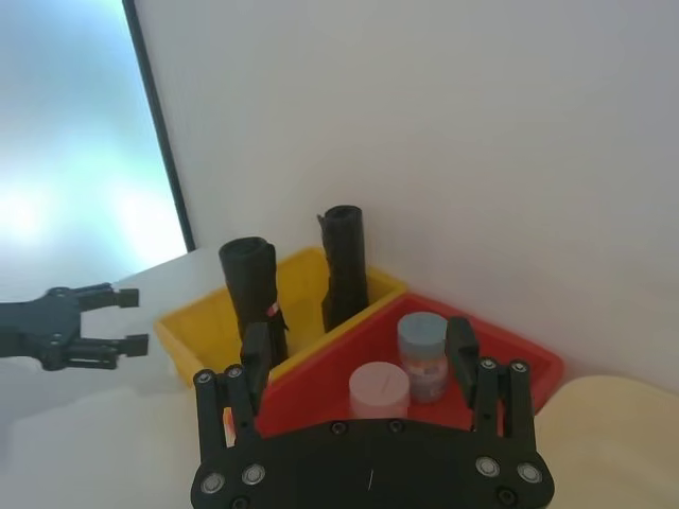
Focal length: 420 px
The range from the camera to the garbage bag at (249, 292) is 399 millimetres.
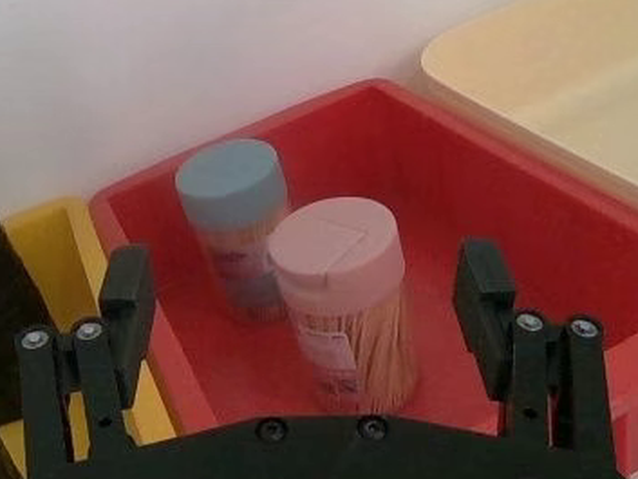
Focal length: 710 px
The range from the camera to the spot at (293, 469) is 112 millimetres.
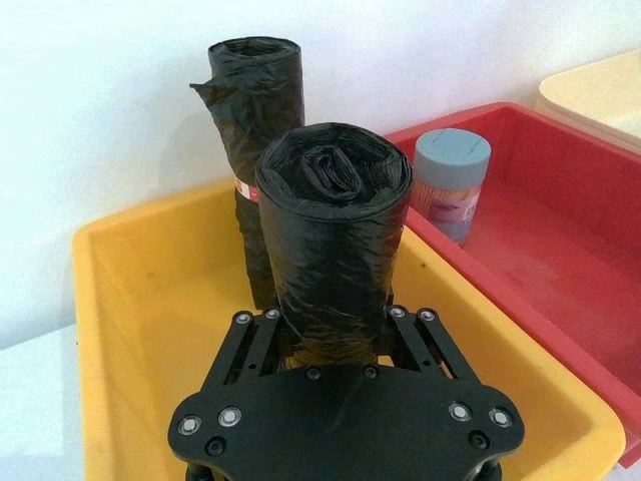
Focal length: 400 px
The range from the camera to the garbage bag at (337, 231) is 104 millimetres.
